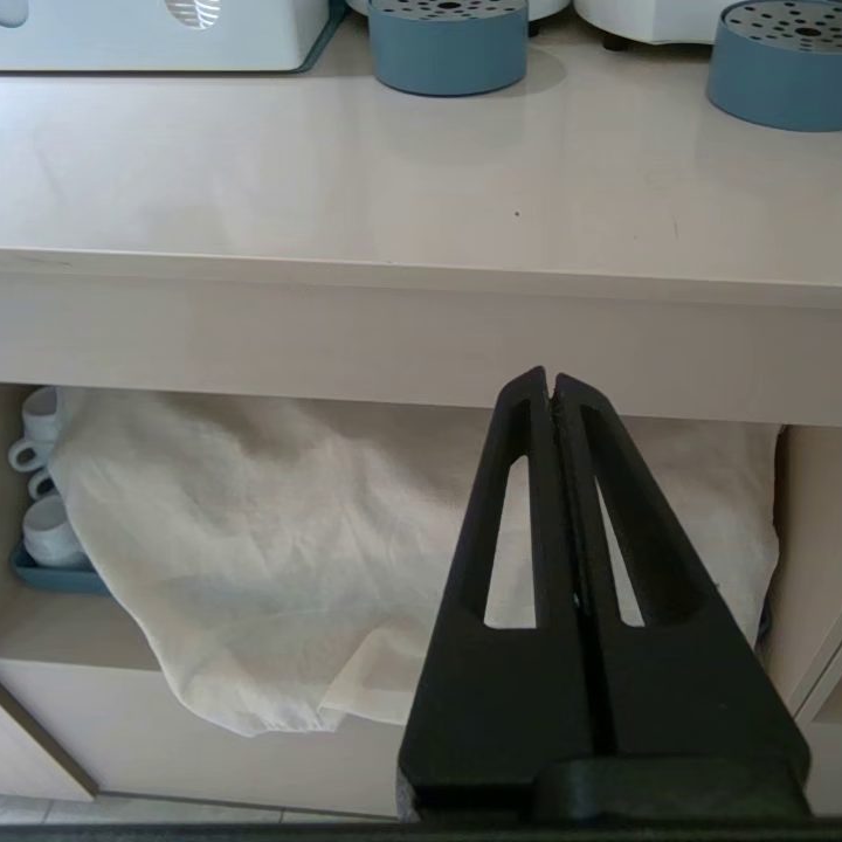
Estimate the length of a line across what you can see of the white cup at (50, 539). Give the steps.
True span: about 7.3 cm
Opposite edges: (35, 503), (63, 568)
Apparent span = sqrt((63 - 35)^2 + (568 - 503)^2) = 71 px
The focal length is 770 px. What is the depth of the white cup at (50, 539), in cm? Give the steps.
Depth = focal length * true span / apparent span = 770 * 7.3 / 71 = 79.2 cm
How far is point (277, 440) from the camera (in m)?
0.72
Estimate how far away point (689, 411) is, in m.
0.45
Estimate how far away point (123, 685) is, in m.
0.78
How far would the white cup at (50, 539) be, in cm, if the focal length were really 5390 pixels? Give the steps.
Depth = focal length * true span / apparent span = 5390 * 7.3 / 71 = 554.2 cm
